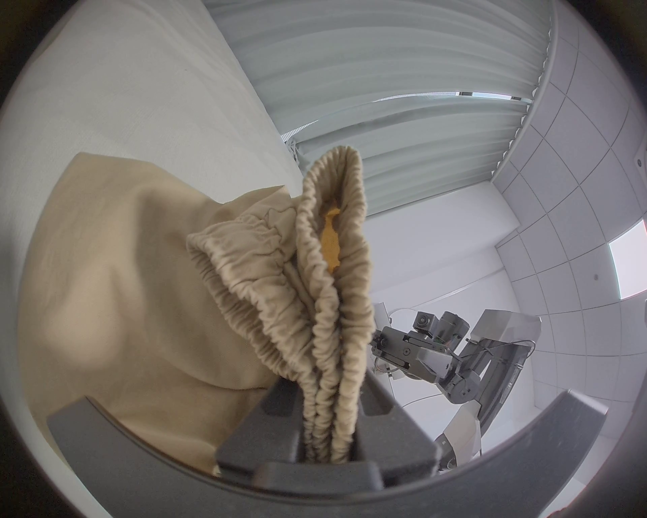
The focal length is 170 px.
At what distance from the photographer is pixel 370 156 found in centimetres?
129.8

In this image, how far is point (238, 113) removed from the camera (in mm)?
375

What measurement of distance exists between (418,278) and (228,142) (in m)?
2.663

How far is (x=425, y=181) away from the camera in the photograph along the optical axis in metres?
1.689

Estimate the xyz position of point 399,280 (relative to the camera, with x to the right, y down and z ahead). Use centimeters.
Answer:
(102.2, 28.7, 221.2)

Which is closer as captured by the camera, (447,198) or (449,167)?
(449,167)

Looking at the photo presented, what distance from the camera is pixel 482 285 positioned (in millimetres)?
2145

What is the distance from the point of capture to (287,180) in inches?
29.09

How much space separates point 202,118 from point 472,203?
9.293 feet

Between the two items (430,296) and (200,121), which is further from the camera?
(430,296)

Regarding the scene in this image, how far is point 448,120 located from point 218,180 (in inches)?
67.15

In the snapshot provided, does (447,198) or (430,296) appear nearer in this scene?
(447,198)

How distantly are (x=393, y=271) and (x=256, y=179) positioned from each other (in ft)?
6.398

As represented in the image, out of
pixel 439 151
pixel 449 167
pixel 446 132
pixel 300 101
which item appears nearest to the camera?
pixel 300 101

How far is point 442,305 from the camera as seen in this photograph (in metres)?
2.243

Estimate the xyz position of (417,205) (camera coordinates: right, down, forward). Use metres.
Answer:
(1.196, -0.685, 2.016)

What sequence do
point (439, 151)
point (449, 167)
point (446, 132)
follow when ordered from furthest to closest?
point (449, 167) → point (439, 151) → point (446, 132)

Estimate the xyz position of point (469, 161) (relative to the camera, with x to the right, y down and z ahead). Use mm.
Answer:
(1672, -1115, 1455)

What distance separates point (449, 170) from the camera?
1.562m

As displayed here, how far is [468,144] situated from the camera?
1.228 m

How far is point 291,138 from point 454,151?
5.136ft

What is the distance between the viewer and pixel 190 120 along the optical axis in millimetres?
181

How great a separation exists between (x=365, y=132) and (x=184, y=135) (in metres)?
1.265
